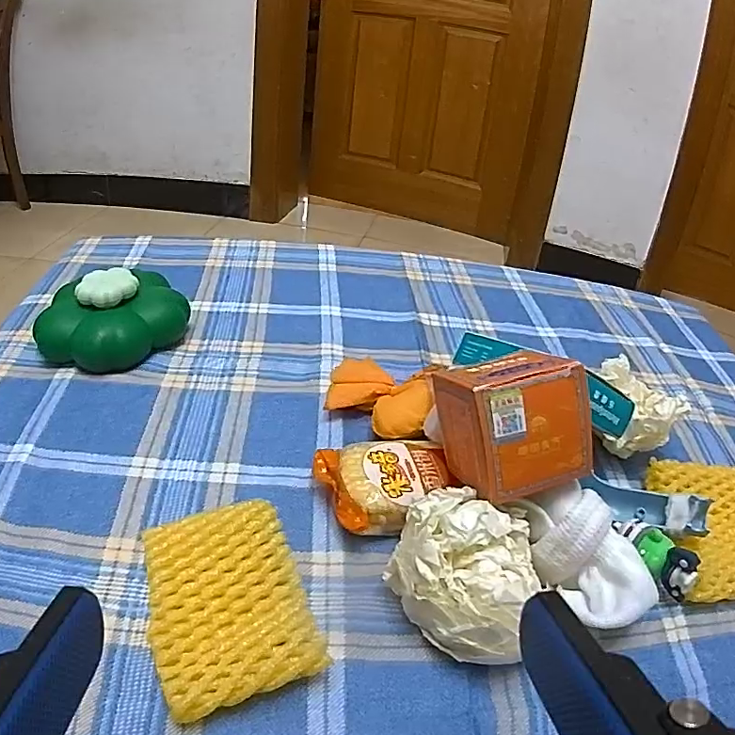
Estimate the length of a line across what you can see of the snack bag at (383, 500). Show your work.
Real span: about 4.1 cm
Opposite edges: (383, 440), (383, 534)
Apparent span = 534 - 440 = 94 px
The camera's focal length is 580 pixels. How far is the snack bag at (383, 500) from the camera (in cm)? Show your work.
Depth = focal length * real span / apparent span = 580 * 4.1 / 94 = 25.3 cm
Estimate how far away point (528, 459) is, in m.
0.194
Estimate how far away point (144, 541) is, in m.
0.215
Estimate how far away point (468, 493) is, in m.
0.201
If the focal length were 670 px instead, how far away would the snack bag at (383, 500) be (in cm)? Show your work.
Depth = focal length * real span / apparent span = 670 * 4.1 / 94 = 29.2 cm
